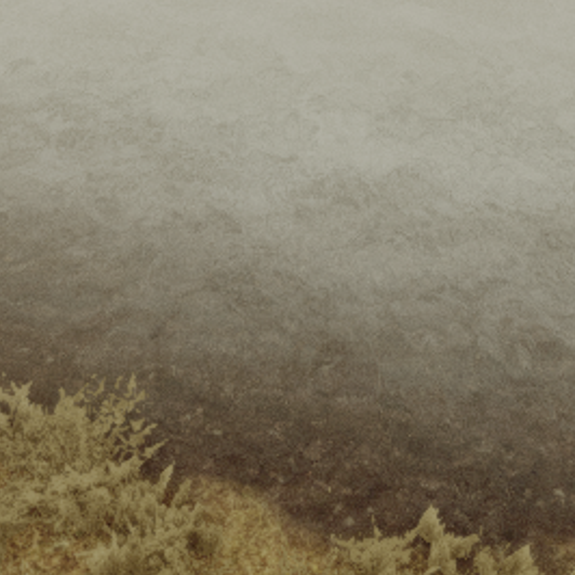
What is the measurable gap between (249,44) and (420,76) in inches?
102

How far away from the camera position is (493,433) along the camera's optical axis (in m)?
4.86

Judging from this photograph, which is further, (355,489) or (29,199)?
(29,199)

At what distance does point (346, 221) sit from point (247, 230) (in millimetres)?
979

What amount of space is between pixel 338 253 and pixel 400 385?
64.0 inches

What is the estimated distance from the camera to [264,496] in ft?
14.6

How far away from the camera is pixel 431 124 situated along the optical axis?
8453mm

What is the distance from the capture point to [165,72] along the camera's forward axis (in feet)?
30.1

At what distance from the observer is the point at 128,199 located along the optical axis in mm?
6872

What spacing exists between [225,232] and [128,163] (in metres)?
1.58

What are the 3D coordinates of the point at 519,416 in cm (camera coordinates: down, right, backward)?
(92, 171, -498)

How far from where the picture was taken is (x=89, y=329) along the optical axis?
18.1ft

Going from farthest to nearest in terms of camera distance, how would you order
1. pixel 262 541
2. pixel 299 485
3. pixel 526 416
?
pixel 526 416 > pixel 299 485 > pixel 262 541

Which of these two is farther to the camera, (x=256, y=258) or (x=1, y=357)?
(x=256, y=258)

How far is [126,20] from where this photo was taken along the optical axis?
10483mm

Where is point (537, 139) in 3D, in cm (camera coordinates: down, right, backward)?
(-188, 316, -829)

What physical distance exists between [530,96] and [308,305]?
5517 mm

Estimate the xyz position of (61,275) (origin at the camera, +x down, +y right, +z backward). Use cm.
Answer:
(-13, -183, -598)

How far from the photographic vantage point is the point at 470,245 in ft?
21.5

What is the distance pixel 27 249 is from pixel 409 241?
3407 mm

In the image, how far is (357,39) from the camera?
10.5 metres

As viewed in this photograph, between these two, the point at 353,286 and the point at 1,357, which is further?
the point at 353,286

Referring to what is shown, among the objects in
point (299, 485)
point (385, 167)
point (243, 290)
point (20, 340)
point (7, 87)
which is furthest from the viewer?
point (7, 87)
